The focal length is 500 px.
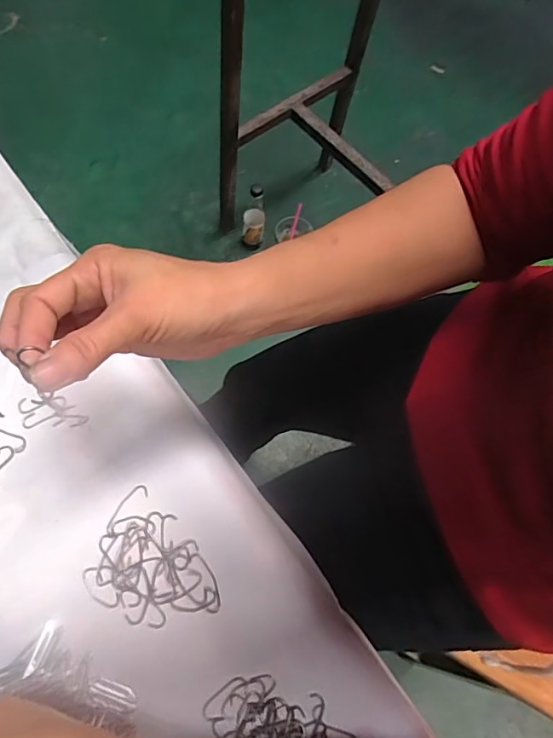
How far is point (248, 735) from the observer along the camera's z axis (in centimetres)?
31.9

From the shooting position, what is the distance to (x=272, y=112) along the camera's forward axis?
1105mm

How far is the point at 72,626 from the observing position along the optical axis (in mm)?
330

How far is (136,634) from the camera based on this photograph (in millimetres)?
333

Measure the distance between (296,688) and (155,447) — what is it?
18.5cm

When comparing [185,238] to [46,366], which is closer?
[46,366]

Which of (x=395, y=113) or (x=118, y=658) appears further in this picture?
(x=395, y=113)

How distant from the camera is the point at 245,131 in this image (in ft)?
3.592

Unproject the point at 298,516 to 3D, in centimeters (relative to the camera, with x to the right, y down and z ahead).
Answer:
(1.9, 14.5, 50.7)

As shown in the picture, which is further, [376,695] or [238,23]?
[238,23]

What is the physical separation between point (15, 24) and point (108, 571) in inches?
82.14

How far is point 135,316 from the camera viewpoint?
0.732 feet

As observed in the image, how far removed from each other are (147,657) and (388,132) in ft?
5.114

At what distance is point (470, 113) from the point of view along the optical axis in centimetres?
163.6

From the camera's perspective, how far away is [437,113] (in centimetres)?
158.1

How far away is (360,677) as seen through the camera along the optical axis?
0.334 metres

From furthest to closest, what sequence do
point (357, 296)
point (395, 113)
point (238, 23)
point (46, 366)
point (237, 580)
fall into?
point (395, 113)
point (238, 23)
point (237, 580)
point (357, 296)
point (46, 366)

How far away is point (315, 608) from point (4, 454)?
0.254m

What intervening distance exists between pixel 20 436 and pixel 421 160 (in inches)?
60.02

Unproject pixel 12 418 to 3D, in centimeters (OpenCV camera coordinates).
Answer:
(-21.0, 3.9, 37.3)

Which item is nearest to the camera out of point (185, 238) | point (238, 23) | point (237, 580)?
point (237, 580)

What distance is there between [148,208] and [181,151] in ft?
0.660

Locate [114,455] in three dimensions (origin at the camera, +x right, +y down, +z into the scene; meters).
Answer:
(-0.127, 0.066, 0.374)
